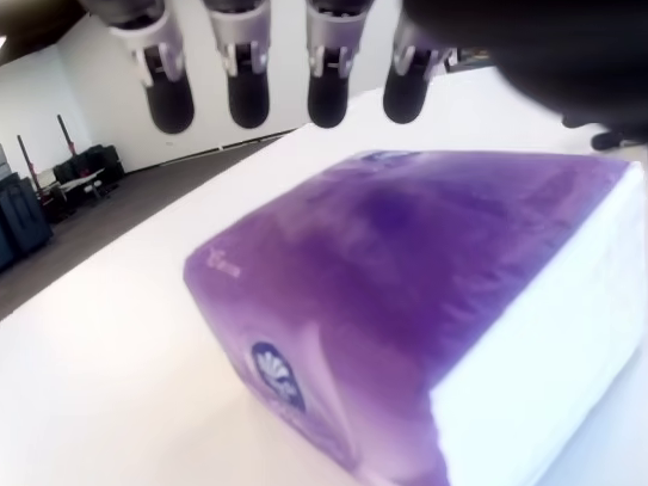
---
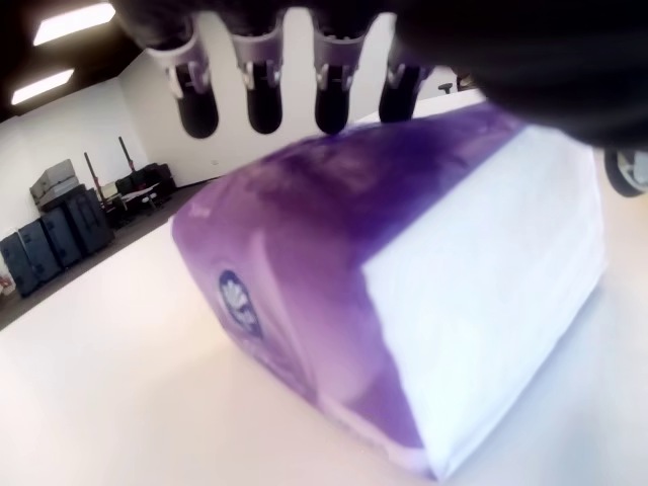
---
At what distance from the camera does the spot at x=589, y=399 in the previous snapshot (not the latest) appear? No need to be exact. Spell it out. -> one hundred thirty-three millimetres
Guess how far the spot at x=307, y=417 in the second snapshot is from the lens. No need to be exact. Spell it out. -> one hundred thirty-six millimetres
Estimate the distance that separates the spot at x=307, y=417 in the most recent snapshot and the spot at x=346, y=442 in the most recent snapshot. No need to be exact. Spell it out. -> twenty-one millimetres
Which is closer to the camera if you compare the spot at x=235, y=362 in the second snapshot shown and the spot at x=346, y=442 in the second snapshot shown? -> the spot at x=346, y=442 in the second snapshot shown
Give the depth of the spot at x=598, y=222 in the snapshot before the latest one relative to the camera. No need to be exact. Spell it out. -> one hundred twelve millimetres
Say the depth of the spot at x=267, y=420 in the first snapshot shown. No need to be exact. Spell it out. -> one hundred ninety-three millimetres
